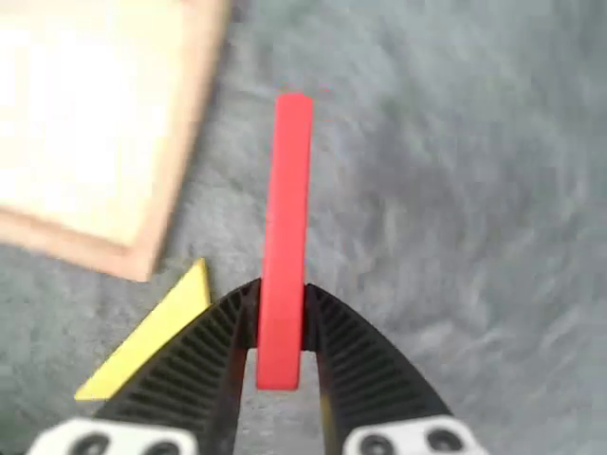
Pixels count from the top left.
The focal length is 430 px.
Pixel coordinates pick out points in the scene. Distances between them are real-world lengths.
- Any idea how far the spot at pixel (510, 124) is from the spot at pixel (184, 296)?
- 158 millimetres
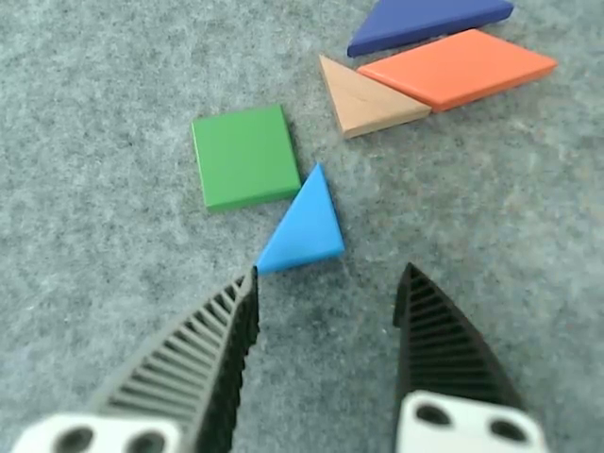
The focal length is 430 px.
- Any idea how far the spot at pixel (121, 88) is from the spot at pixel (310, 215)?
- 83 millimetres
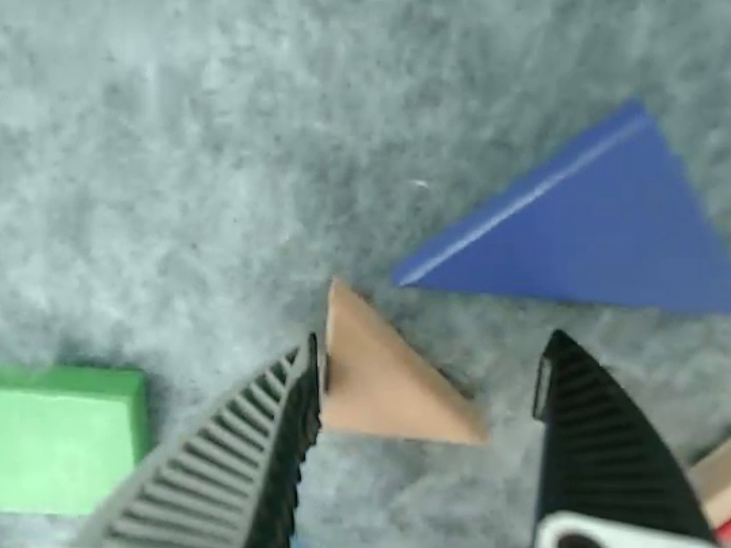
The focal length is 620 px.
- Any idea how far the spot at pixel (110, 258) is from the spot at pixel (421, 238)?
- 56 millimetres
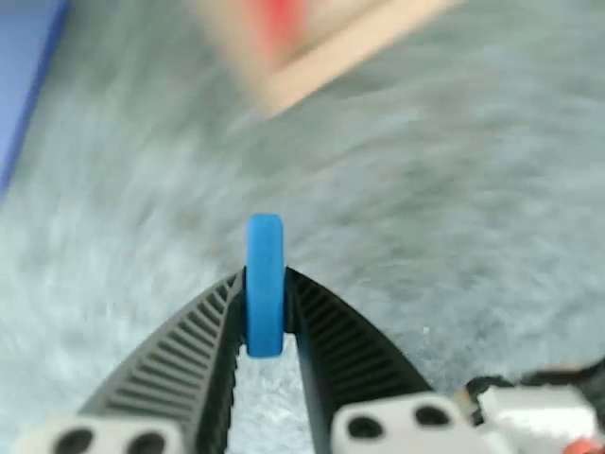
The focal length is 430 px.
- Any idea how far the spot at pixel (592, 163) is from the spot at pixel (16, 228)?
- 215 millimetres
